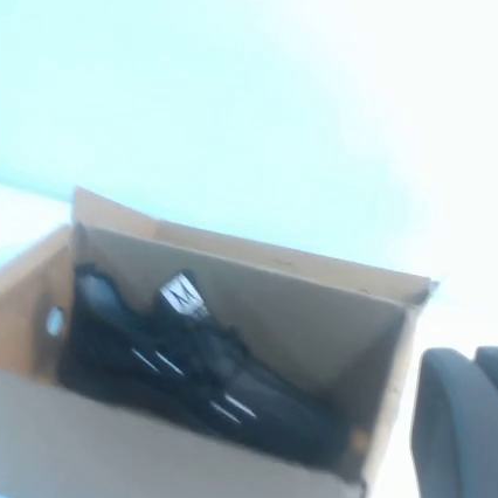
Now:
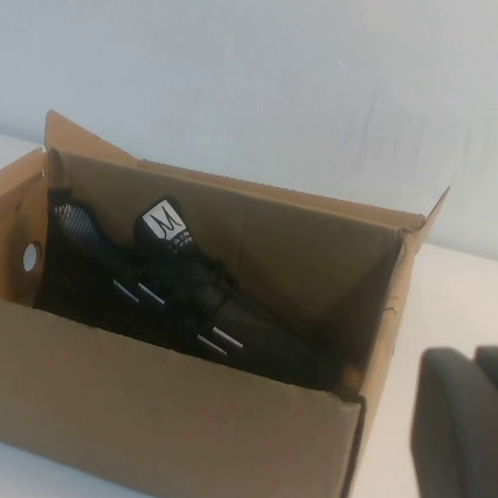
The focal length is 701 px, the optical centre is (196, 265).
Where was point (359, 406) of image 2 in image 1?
[360, 488]
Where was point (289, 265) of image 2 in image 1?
[299, 334]
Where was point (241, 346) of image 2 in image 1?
[252, 414]
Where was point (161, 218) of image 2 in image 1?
[179, 292]
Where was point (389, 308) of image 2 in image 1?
[391, 387]
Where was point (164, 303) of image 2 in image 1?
[180, 372]
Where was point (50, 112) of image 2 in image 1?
[78, 188]
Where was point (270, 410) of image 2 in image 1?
[278, 489]
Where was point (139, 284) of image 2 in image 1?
[157, 354]
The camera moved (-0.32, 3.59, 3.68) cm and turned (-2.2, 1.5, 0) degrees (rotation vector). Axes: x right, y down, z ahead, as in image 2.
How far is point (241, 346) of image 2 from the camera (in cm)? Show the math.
Match in image 1: (252, 414)
Lens distortion: small
Corrected for the turn = (252, 414) rotated by (2.2, -1.5, 0) degrees = (233, 386)
Shift in y = 386 − 346 = 40 px
Pixels from centre = 386 − 265 = 121 px
Depth = (focal length × move down − pixels from centre × move ahead) ÷ shift = (701 × 3.59 − 121 × 3.68) ÷ 40 = (2516.59 − 445.28) ÷ 40 = 2071.31 ÷ 40 = 51.8 cm
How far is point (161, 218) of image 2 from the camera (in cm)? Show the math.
Match in image 1: (179, 292)
Lens distortion: small
Corrected for the turn = (179, 292) rotated by (2.2, -1.5, 0) degrees = (161, 265)
Shift in y = 265 − 218 = 47 px
Pixels from centre = 265 − 265 = 0 px
Depth = (focal length × move down − pixels from centre × move ahead) ÷ shift = (701 × 3.59 − 0 × 3.68) ÷ 47 = (2516.59 − 0) ÷ 47 = 2516.59 ÷ 47 = 53.5 cm
